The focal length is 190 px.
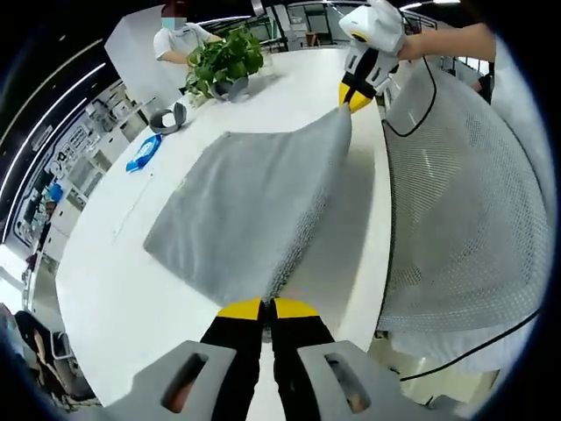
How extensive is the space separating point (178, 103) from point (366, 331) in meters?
0.80

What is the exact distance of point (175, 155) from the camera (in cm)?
47.5

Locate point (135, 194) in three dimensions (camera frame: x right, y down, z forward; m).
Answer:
(-0.409, -0.056, 0.433)

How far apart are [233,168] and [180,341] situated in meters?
0.32

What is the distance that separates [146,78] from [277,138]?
3351 mm

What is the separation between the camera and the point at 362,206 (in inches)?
9.86

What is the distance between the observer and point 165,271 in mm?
267

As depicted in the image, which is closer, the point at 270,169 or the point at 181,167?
the point at 270,169

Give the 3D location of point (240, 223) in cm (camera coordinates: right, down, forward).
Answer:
(-5.2, 1.5, 27.9)

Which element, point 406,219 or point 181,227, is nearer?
point 406,219

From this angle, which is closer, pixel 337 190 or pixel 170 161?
pixel 337 190

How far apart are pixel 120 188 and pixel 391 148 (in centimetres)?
81.8

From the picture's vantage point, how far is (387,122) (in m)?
0.34

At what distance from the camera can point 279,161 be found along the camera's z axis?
330 millimetres

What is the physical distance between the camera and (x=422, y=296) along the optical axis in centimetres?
13.5

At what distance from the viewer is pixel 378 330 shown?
6.57 inches

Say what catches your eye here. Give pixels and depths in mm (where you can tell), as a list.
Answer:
- white table (131, 289): 260 mm
- blue packet (143, 152): 535 mm
- grey towel (250, 206): 292 mm
- tape roll (168, 118): 762 mm
- potted plant (223, 61): 519 mm
- mesh-backed chair (465, 202)

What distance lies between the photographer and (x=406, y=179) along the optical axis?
24.2 cm
